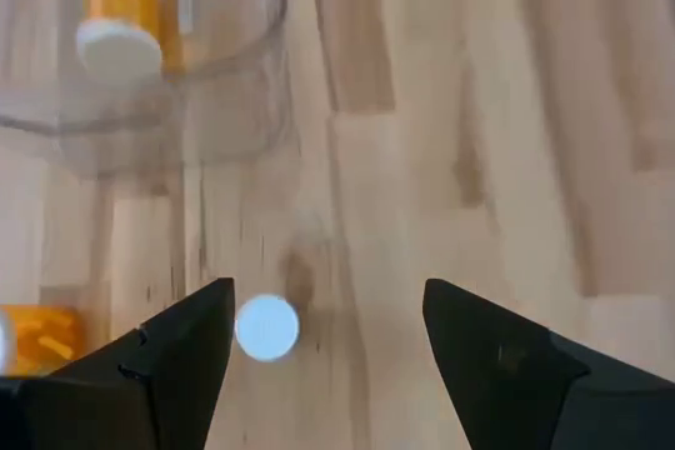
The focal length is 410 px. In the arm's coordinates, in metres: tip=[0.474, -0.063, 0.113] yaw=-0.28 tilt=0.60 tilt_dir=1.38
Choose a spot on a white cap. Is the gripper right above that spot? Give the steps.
White cap: at (268, 323)
Spot straight below the gripper: (333, 314)
Offset right in the picture: about -0.027 m
Offset up in the picture: about -0.006 m
Picture right, in the arm's axes = (cos(yaw), sin(yaw)) = (cos(-0.28), sin(-0.28)) = (0.961, -0.276)
Picture up, in the arm's axes = (-sin(yaw), cos(yaw)) = (0.276, 0.961)
Move = offset right * picture right + offset up * picture up = -0.027 * (0.961, -0.276) + (-0.006) * (0.276, 0.961) = (-0.028, 0.002) m
New position = tip + move = (0.474, -0.063) + (-0.028, 0.002) = (0.446, -0.061) m
Length of the move = sqrt((-0.028)^2 + 0.002^2) = 0.028 m
Lined up (within 0.02 m)? 0.028 >= 0.02, so no
